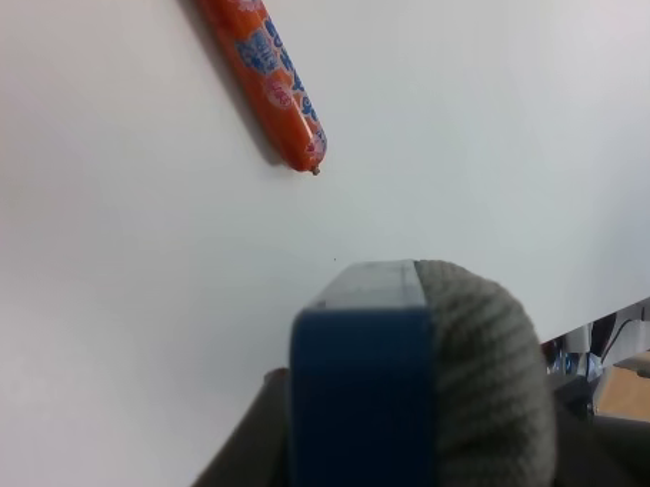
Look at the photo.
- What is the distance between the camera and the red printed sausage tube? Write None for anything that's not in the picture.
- 450 mm
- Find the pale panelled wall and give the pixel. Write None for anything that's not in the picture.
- None
